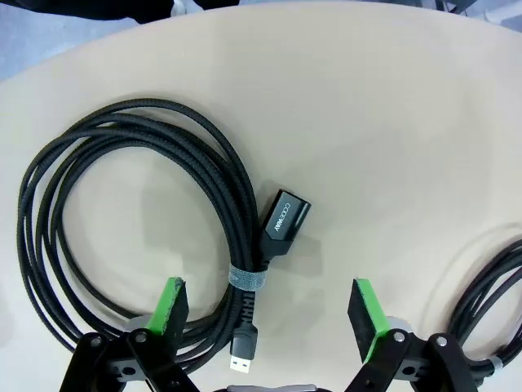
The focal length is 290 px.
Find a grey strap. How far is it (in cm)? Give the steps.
Pixel: (245, 278)
Edges: (228, 277), (264, 282)
Span in pixels = √((264 − 228)² + (282 − 277)²) = 36 px
Real span ≈ 1.9 cm
Distance = focal length × real span ÷ span in pixels = 290 × 1.9 ÷ 36 = 15.3 cm
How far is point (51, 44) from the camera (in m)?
0.821
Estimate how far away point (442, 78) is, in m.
0.134
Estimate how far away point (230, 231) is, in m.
0.142
